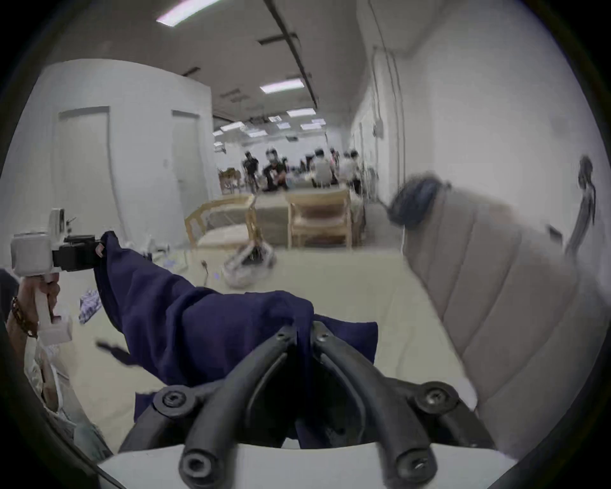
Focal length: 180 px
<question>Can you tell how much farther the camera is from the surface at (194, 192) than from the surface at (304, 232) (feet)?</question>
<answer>4.5 feet.</answer>
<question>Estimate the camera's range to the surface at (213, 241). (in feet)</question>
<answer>4.3 feet.</answer>
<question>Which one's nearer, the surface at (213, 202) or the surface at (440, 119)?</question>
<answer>The surface at (213, 202).</answer>
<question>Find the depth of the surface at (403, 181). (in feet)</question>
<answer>10.0 feet.</answer>
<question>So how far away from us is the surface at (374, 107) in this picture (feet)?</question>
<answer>10.3 feet.</answer>
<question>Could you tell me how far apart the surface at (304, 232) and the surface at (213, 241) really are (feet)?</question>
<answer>2.5 feet.</answer>
